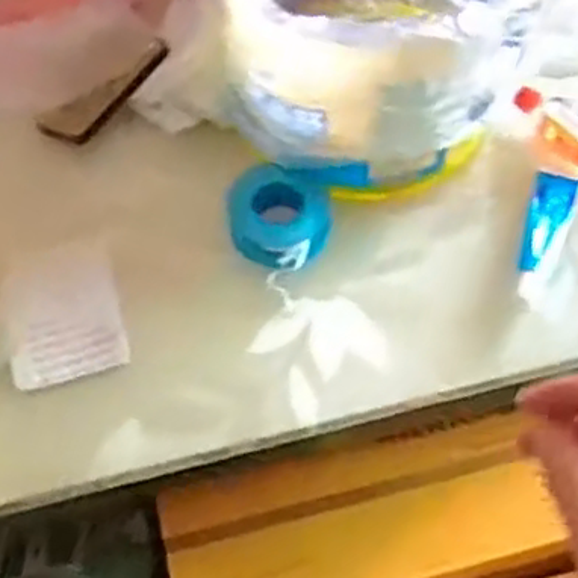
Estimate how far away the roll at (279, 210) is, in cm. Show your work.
Endpoints: (227, 216), (331, 216)
True size ≈ 5.4 cm
Apparent size = 331 − 227 = 104 px
Focal length ≈ 950 px
Distance = focal length × true size ÷ apparent size = 950 × 5.4 ÷ 104 = 49.3 cm
